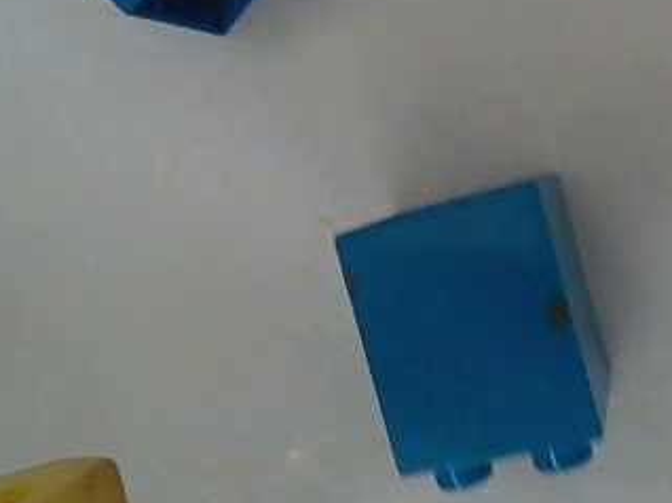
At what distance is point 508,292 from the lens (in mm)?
116

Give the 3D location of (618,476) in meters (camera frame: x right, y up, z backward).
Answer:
(0.051, -0.040, -0.146)

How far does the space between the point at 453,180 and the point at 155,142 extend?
60 millimetres

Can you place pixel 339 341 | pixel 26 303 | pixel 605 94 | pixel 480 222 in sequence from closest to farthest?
1. pixel 480 222
2. pixel 605 94
3. pixel 339 341
4. pixel 26 303

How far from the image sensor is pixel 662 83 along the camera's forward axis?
13.3cm

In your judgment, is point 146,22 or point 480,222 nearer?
point 480,222

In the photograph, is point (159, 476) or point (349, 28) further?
point (159, 476)

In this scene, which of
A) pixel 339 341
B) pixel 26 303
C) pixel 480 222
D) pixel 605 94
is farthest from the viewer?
pixel 26 303

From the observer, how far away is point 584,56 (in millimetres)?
137

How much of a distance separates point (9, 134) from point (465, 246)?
0.108 metres

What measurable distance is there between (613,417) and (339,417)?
5.2 centimetres

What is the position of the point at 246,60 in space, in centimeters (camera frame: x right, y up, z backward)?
(-1.7, 3.6, -15.9)

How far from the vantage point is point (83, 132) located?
174mm

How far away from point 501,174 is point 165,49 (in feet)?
0.230

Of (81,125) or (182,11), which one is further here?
(81,125)

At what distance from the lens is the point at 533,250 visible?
114 millimetres

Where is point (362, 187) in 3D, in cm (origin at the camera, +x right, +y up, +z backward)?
(0.5, 1.2, -15.5)

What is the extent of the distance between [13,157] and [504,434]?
11.8 cm

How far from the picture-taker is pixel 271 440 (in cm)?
16.9

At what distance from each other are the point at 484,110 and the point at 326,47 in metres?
0.032

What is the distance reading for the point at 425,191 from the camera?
151mm

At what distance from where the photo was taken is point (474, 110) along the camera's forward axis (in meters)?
0.145

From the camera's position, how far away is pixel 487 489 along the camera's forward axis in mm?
155
